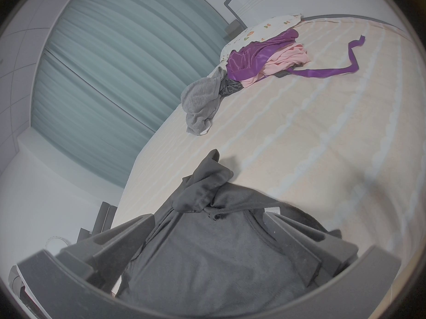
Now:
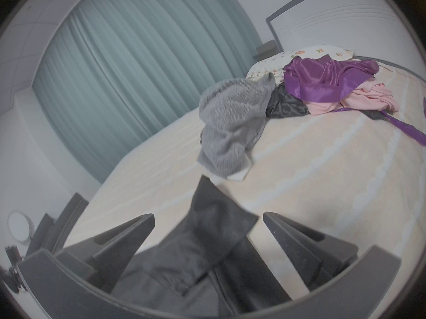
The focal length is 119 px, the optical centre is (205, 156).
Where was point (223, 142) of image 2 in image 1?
[193, 118]
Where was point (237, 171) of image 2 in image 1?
[204, 129]
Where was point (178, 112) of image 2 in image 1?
[172, 106]
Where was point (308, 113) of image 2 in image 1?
[243, 87]
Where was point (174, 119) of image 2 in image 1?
[170, 112]
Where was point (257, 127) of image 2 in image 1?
[214, 105]
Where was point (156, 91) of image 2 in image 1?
[148, 94]
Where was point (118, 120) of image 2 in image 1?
[123, 128]
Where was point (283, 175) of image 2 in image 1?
[221, 124]
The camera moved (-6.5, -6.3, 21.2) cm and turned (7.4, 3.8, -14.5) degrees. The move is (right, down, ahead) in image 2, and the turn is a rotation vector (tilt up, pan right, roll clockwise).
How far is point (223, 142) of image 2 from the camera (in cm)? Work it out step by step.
Match in image 1: (193, 118)
Lens distortion: small
Without the rotation = (193, 118) rotated by (-7.4, -3.8, 14.5) degrees = (193, 131)
Disparity in x = 193 - 223 = -30 px
Pixels from centre = 193 - 205 = -12 px
Depth = (focal length × move right - pixels from centre × move ahead) / disparity = (119 × (-6.5) - (-12) × 21.2) / (-30) = (-773.5 - (-254.4)) / (-30) = -519.1 / (-30) = 17.3 cm
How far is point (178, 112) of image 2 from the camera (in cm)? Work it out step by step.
Match in image 1: (172, 106)
Lens distortion: small
Without the rotation = (172, 106) rotated by (-7.4, -3.8, 14.5) degrees = (177, 115)
Disparity in y = 115 - 112 = 3 px, too small to triangulate
Depth ≈ 131.7 cm
